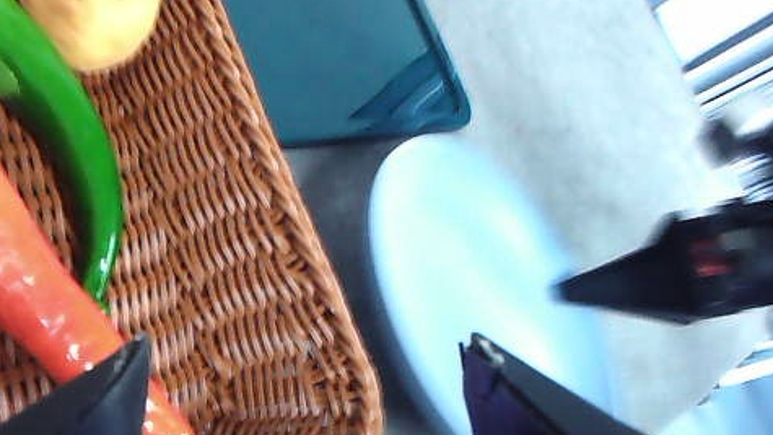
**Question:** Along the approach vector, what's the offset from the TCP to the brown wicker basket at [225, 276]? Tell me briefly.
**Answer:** 17.8 cm ahead.

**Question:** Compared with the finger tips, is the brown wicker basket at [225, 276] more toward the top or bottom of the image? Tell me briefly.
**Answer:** The brown wicker basket at [225, 276] is nearer the top of the image than the finger tips.

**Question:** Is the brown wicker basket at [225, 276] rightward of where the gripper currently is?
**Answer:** no

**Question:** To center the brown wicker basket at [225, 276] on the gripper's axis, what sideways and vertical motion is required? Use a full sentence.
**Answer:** Move the gripper 3.6 cm to the left and 6.4 cm down.

